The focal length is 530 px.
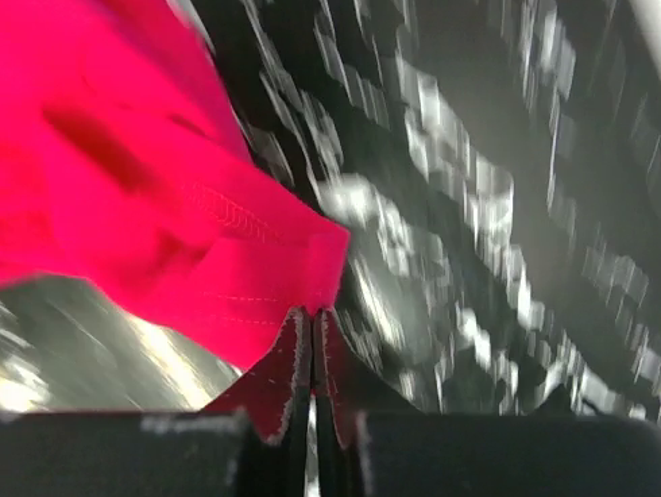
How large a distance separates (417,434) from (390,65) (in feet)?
0.83

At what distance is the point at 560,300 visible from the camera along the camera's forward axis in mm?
297

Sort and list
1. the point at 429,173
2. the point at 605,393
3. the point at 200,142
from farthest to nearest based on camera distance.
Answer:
1. the point at 605,393
2. the point at 429,173
3. the point at 200,142

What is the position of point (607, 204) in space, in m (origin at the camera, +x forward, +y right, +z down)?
(0.287, 0.149, -0.024)

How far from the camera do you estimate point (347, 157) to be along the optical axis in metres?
0.27

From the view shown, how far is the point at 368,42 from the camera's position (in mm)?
262

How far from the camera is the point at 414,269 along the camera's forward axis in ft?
0.94

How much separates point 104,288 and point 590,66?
0.868 ft

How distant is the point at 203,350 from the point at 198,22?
0.17m

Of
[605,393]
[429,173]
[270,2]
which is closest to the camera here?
[270,2]

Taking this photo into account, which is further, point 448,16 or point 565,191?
point 565,191

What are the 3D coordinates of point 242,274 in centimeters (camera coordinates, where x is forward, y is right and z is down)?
(23.1, -3.9, 1.2)

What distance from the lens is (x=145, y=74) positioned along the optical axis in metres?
0.23

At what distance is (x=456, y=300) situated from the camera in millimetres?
293

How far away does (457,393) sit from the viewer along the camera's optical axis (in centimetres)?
30.6

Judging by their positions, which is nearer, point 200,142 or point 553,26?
point 200,142

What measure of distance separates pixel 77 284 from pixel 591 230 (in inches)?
10.99

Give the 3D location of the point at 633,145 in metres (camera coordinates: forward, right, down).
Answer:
(0.281, 0.160, -0.054)

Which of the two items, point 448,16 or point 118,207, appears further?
point 448,16

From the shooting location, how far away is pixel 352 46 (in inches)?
10.32

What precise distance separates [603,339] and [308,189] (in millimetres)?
190

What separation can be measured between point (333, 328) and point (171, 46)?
0.580 feet

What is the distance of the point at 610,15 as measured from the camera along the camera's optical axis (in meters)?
0.27
